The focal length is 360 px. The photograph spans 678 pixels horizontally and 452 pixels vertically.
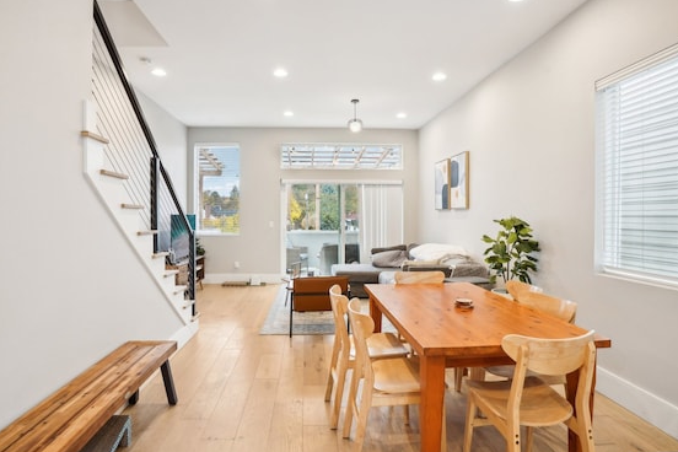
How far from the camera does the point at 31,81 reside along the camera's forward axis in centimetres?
158

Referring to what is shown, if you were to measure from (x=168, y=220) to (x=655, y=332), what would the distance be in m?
5.50

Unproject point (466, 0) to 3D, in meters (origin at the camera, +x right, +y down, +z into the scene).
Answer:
(0.99, -1.77, 2.80)

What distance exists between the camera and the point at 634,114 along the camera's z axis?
100 inches

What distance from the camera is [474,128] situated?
4787 mm

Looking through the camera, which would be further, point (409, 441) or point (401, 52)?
point (401, 52)

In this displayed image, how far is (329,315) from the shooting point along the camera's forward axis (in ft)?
15.9

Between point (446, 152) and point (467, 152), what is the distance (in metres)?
0.81

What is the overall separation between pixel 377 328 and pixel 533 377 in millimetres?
1151

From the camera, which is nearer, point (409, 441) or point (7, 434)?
point (7, 434)

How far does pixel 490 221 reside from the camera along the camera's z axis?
4427 millimetres

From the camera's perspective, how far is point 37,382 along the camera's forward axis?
1632 mm

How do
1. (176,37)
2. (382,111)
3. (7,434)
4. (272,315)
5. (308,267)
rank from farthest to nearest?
1. (308,267)
2. (382,111)
3. (272,315)
4. (176,37)
5. (7,434)

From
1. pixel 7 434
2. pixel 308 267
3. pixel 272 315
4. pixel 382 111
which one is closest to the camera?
pixel 7 434

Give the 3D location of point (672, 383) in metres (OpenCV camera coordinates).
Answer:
(2.01, 0.95, 2.27)

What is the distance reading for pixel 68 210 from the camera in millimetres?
1848

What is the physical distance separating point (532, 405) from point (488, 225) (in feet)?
10.0

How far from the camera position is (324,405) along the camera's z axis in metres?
2.49

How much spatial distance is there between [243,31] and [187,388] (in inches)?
122

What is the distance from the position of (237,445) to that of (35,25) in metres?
2.42

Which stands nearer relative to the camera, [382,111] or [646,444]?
[646,444]

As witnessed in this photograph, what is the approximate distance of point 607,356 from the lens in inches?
108

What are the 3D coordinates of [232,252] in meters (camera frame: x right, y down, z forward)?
(-2.09, 0.51, 6.88)
